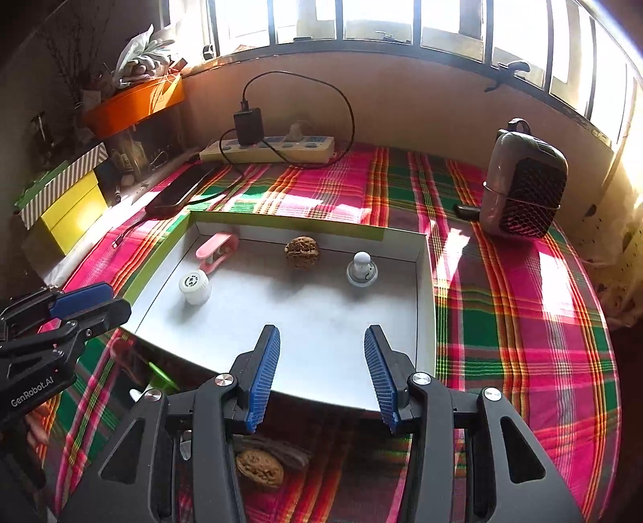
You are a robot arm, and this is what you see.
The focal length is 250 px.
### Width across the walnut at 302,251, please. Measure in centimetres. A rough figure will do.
About 3 cm, judging by the image.

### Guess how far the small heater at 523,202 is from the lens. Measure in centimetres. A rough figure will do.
Depth: 20 cm.

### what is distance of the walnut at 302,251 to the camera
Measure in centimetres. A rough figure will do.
Approximately 20 cm.

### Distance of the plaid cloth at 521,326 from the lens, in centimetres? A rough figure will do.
Roughly 17 cm from the viewpoint.

